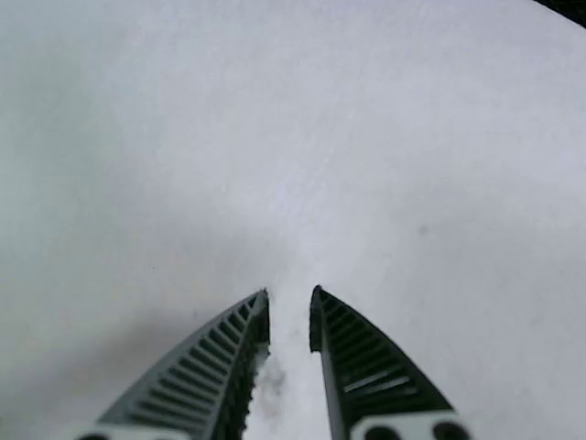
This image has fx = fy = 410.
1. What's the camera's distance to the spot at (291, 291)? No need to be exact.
6 in.
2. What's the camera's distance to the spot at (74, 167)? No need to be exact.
6 in.
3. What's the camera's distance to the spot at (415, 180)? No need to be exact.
7 in.
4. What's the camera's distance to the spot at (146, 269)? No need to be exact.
6 in.
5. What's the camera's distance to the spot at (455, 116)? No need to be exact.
8 in.
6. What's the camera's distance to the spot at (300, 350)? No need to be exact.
6 in.
